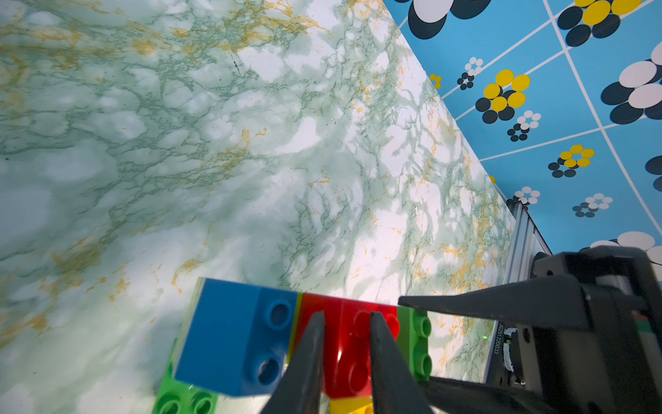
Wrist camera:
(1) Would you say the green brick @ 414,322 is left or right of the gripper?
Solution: Right
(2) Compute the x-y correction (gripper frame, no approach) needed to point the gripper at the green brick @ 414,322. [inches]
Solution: Right by 1.5 inches, down by 1.0 inches
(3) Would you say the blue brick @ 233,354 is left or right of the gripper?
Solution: Left
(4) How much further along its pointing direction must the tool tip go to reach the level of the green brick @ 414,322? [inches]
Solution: Approx. 0.7 inches
